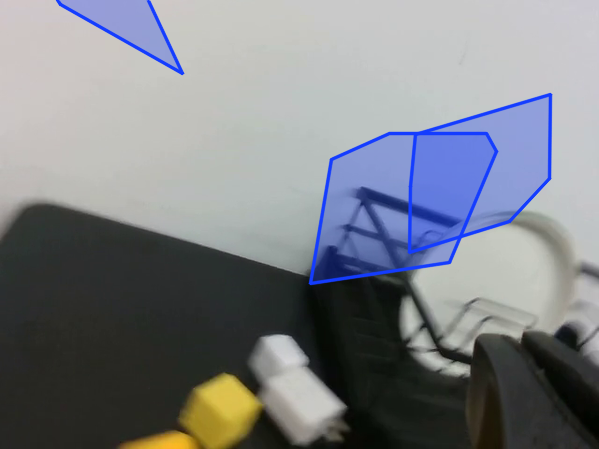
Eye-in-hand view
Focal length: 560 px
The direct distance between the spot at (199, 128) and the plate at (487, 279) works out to 37.4 cm.
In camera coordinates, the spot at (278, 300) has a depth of 64.7 cm.
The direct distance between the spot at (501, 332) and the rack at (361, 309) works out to 17.3 cm.
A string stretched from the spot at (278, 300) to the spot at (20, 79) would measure 35.5 cm.
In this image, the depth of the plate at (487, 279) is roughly 66.5 cm.
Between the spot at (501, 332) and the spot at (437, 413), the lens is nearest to the spot at (437, 413).
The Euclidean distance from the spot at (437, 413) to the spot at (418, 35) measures 39.6 cm.
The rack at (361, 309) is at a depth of 67.6 cm.
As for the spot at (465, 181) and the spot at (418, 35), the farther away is the spot at (465, 181).
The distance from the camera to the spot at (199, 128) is 63.1 cm.
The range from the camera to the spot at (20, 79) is 58.0 cm.
